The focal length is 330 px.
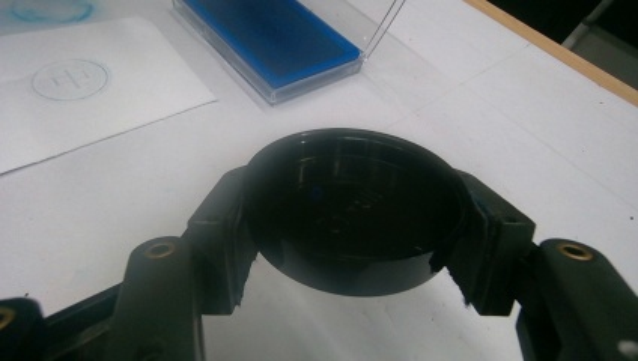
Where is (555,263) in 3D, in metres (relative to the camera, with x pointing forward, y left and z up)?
(0.061, -0.045, -0.016)

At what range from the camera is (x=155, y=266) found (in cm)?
6.2

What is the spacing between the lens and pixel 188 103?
0.205 metres

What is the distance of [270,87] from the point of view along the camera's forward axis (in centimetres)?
20.9

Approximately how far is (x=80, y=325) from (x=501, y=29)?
1.454 feet

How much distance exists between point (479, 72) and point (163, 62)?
0.266 m

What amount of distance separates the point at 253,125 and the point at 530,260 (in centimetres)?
16.8

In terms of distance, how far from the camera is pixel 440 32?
1.085ft

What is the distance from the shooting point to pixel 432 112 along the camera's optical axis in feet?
0.818

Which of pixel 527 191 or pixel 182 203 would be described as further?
pixel 527 191

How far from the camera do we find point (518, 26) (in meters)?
0.422

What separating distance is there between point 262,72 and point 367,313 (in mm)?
157

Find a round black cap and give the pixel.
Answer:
[354, 215]

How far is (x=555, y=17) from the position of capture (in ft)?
4.528

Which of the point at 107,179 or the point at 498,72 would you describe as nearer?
the point at 107,179

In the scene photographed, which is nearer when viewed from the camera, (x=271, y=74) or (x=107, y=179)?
(x=107, y=179)

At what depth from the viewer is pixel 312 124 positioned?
0.215 m

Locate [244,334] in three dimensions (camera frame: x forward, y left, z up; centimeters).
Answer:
(13.4, 3.0, -6.4)
